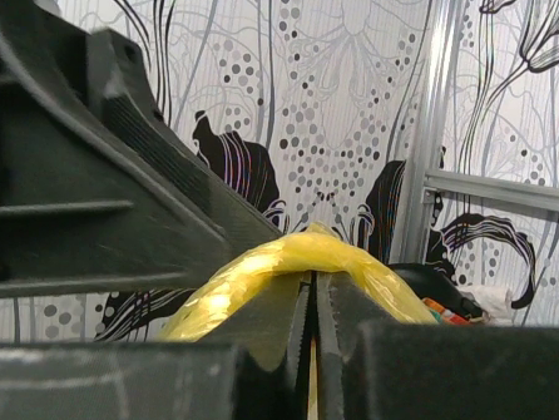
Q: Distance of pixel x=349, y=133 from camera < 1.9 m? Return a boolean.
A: True
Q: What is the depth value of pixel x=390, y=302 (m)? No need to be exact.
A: 0.12 m
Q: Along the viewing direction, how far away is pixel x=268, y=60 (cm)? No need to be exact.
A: 69 cm
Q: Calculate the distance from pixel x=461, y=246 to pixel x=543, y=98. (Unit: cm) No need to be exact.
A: 26 cm
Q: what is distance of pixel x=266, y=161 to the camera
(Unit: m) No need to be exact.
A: 0.73 m
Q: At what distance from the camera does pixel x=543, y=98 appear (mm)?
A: 671 mm
